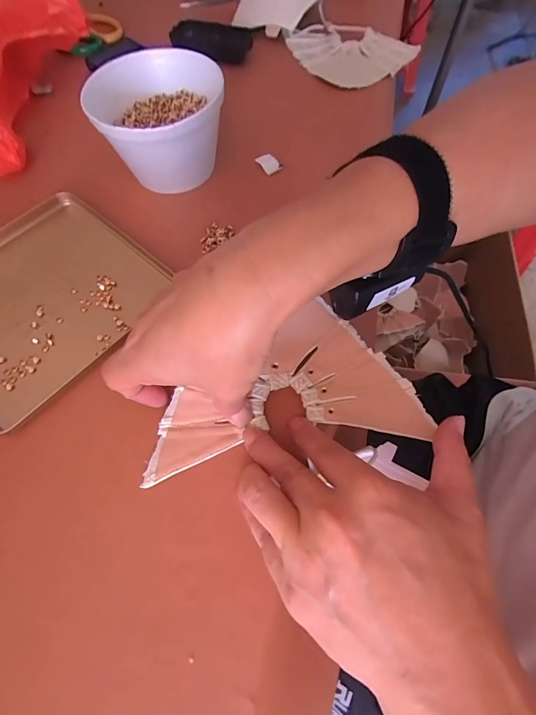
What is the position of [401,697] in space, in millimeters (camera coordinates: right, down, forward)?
(57, 145, 149)

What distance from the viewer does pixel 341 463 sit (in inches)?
8.04

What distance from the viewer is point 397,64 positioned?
47.8cm

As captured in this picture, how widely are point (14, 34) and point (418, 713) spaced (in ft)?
2.352

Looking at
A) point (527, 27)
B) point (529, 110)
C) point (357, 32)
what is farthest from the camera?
point (527, 27)

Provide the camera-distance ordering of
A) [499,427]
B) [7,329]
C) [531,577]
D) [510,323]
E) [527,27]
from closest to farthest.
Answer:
[531,577] → [7,329] → [499,427] → [510,323] → [527,27]

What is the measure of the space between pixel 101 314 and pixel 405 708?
32.2 cm

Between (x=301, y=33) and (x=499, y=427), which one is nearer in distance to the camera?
(x=499, y=427)

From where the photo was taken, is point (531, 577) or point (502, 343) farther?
point (502, 343)

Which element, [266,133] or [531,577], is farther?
[266,133]

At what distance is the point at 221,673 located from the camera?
38.5 centimetres

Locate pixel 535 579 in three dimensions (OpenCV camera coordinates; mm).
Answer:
(182, 152, 239)

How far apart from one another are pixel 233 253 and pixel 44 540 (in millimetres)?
257

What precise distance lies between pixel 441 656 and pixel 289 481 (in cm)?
10.2

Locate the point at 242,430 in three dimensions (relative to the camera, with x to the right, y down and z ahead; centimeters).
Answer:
(-1.9, 5.4, 26.0)

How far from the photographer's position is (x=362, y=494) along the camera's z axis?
0.577 feet

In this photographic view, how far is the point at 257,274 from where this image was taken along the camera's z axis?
0.546 ft

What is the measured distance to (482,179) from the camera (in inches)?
7.35

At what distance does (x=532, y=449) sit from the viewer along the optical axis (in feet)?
0.924

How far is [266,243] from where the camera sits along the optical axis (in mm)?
171

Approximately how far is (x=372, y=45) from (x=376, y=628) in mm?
637

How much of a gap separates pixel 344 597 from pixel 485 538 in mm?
85

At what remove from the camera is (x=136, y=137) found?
0.998 feet
